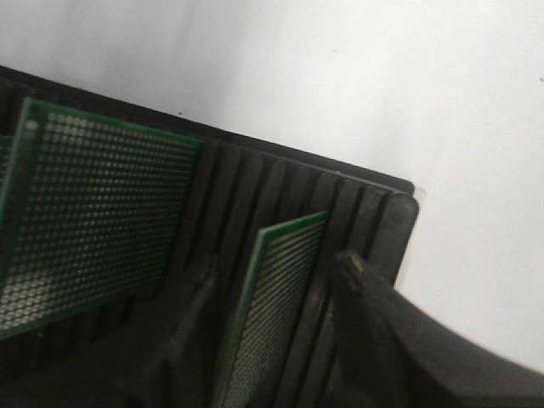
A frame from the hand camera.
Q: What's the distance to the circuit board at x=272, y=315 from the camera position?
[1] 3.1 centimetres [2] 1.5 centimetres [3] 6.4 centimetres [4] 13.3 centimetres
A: [4] 13.3 centimetres
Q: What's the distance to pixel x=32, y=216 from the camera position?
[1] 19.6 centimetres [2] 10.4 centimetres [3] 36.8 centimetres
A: [2] 10.4 centimetres
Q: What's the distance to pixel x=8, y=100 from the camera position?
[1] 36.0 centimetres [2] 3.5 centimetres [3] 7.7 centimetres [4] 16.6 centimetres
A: [4] 16.6 centimetres
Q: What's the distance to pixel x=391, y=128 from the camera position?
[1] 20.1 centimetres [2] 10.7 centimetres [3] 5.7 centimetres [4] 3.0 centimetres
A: [1] 20.1 centimetres
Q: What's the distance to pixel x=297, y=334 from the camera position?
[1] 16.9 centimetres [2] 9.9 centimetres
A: [1] 16.9 centimetres
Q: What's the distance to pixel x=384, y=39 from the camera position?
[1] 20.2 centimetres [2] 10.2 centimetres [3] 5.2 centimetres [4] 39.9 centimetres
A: [1] 20.2 centimetres
